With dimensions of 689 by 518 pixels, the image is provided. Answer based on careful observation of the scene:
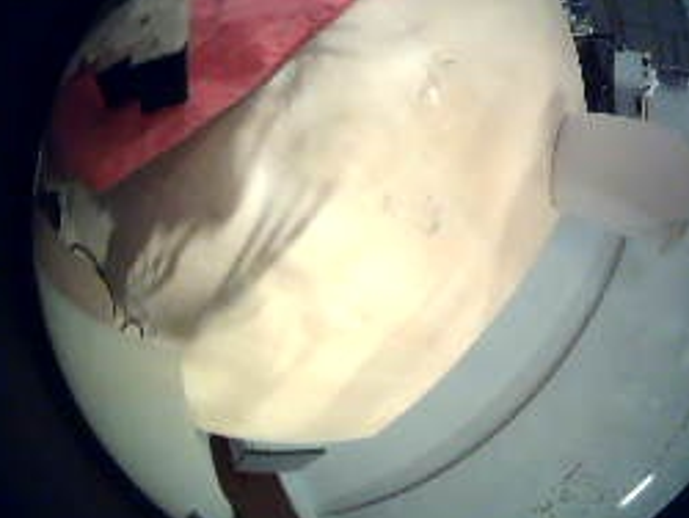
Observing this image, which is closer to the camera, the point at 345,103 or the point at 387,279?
the point at 345,103

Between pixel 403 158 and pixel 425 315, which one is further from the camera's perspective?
pixel 425 315

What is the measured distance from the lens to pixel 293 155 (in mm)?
99

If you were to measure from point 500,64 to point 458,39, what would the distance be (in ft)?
0.173

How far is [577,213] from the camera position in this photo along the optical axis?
0.167 meters

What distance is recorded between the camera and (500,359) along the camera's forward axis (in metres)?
0.543

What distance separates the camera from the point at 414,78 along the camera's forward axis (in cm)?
8.9

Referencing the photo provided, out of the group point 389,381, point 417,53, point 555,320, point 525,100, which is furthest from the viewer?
point 555,320

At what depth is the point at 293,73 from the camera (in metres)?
0.077

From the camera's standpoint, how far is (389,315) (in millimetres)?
183

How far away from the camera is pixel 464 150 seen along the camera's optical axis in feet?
0.402

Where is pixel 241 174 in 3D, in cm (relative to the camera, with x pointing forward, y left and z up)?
(9.7, 5.4, 3.9)

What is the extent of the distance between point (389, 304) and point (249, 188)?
13.6 cm

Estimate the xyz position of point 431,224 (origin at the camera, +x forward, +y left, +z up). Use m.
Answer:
(0.148, -0.066, 0.026)

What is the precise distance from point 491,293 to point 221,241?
30.8cm

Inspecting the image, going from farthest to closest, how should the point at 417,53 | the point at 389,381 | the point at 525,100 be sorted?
the point at 389,381 > the point at 525,100 > the point at 417,53

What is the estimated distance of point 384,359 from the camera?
217mm

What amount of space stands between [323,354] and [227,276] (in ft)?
0.341

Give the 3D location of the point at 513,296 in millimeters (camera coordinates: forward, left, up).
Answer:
(569, -577, -159)

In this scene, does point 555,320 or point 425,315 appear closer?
point 425,315

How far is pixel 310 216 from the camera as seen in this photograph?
11.8cm

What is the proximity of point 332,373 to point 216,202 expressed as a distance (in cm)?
17.7

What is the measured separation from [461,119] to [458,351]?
1.079ft
